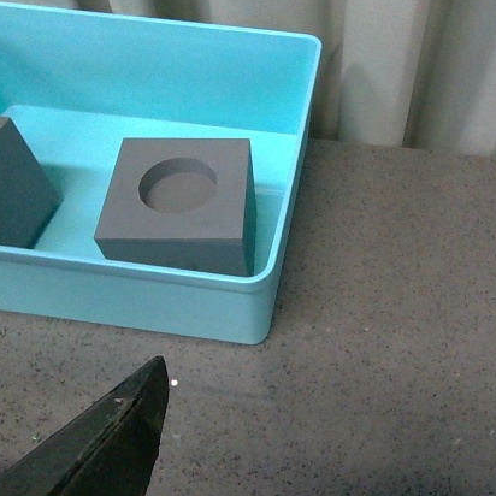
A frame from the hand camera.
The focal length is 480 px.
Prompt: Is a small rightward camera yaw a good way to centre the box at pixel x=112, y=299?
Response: No

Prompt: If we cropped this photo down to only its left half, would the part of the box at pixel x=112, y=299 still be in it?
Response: Yes

